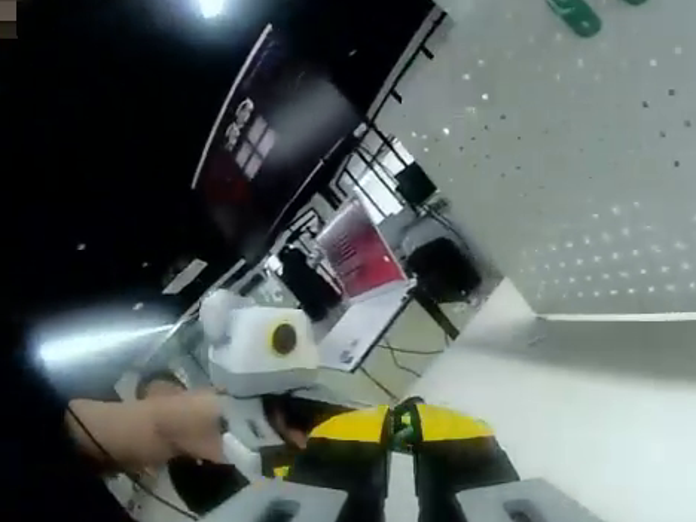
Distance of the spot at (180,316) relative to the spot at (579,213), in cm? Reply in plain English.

A straight line from the spot at (579,213) to the spot at (180,316) would be 642.4 cm long.

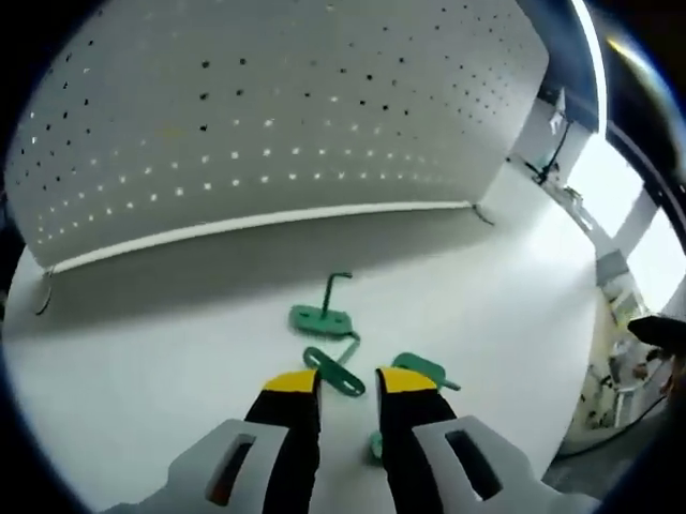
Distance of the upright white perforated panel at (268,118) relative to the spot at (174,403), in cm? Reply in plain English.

A straight line from the spot at (174,403) to the upright white perforated panel at (268,118) would be 21.1 cm long.

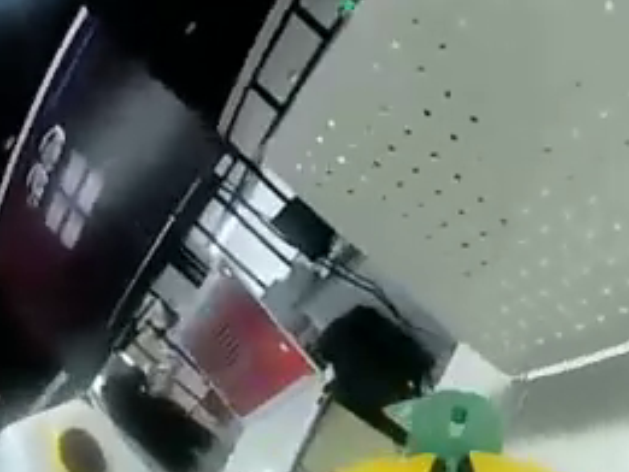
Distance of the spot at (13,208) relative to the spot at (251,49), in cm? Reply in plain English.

A straight line from the spot at (251,49) to the spot at (13,208) would be 408.0 cm long.

